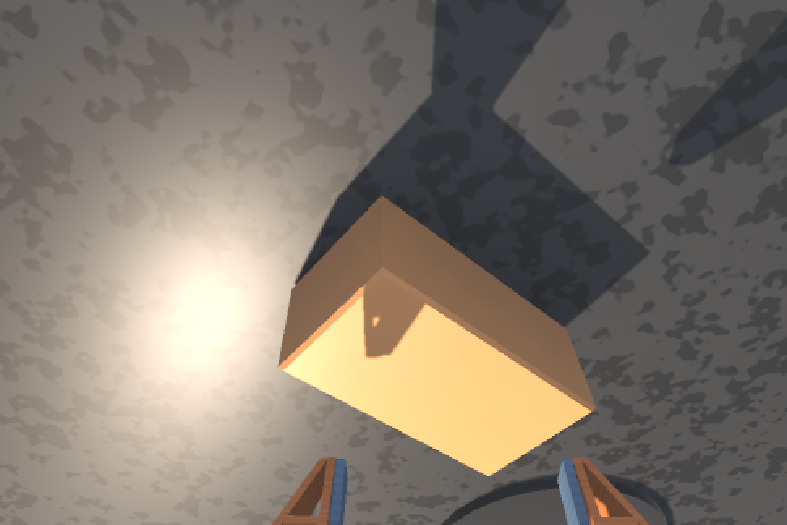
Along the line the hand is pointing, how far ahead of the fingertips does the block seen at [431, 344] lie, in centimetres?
1.9 centimetres
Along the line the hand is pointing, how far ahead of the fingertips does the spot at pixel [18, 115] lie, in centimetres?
4.4 centimetres
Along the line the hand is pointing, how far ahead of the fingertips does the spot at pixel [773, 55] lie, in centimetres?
5.0 centimetres
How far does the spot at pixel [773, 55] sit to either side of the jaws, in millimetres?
65 millimetres to the right
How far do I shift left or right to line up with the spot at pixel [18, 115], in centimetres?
9.2 centimetres to the left
